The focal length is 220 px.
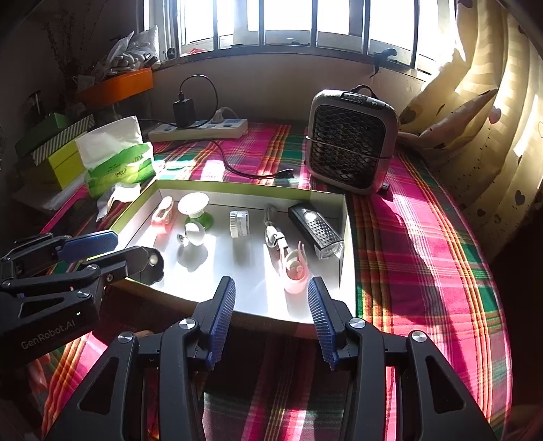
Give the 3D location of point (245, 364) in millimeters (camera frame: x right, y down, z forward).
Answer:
(-19, 107, 133)

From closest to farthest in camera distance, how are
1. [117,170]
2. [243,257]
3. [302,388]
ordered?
[302,388]
[243,257]
[117,170]

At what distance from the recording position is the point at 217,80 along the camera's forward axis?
51.8cm

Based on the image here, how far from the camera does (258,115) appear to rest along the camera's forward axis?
566 mm

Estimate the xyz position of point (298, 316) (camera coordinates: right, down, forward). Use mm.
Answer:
(22, 78, 161)

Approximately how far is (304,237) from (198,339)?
0.161 meters

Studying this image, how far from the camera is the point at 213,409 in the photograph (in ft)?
0.342

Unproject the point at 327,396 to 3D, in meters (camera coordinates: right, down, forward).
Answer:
(0.041, 0.126, 0.112)

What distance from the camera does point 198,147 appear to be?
416mm

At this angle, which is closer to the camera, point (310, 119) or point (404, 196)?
point (310, 119)

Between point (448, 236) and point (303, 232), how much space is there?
22.0 centimetres

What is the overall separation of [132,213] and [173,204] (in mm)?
62

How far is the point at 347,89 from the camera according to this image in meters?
0.465

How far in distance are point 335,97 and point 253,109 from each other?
0.394m

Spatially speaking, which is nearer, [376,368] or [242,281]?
[376,368]

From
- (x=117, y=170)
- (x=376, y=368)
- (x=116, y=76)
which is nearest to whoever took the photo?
(x=376, y=368)

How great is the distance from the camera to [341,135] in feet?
0.803

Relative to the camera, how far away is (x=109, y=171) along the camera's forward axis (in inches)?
11.44

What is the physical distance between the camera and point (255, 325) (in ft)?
0.463

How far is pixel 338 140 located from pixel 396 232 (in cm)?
13.6

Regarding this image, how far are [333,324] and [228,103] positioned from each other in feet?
2.082

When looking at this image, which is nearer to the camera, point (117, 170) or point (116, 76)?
point (117, 170)

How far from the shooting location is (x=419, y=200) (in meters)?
0.288
